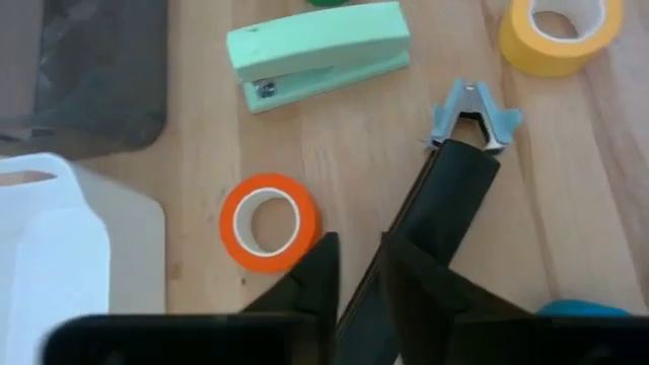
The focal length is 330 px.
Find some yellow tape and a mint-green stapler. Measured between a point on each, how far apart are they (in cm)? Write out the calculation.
Yellow tape: at (549, 56), depth ≈ 19.7 cm
Mint-green stapler: at (305, 54), depth ≈ 19.7 cm
Difference across the image ≈ 14.8 cm
Depth difference = 19.7 - 19.7 = 0.0 cm
Straight-line distance = √(difference across the image² + depth difference²) = √(14.8² + 0.0²) = 14.8 cm
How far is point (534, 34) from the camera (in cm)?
19.9
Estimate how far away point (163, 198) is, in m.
0.244
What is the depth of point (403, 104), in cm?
22.8
